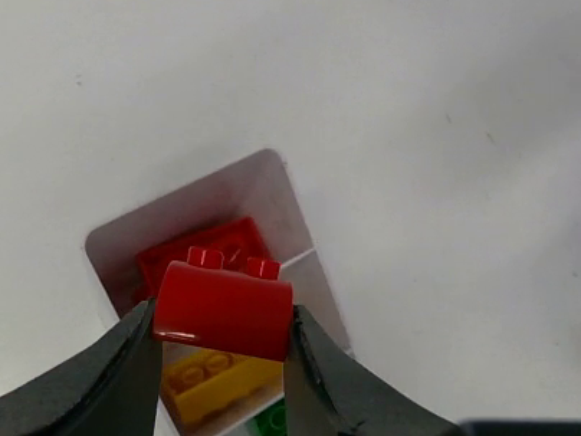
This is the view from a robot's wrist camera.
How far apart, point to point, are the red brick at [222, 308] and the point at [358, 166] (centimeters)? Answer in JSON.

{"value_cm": 29.6}

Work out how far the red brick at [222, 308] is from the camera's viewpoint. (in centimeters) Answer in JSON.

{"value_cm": 13.4}

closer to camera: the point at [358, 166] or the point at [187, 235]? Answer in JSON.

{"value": "point at [187, 235]"}

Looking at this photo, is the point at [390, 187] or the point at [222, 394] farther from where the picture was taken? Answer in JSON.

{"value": "point at [390, 187]"}

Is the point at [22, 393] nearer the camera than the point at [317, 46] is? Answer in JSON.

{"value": true}

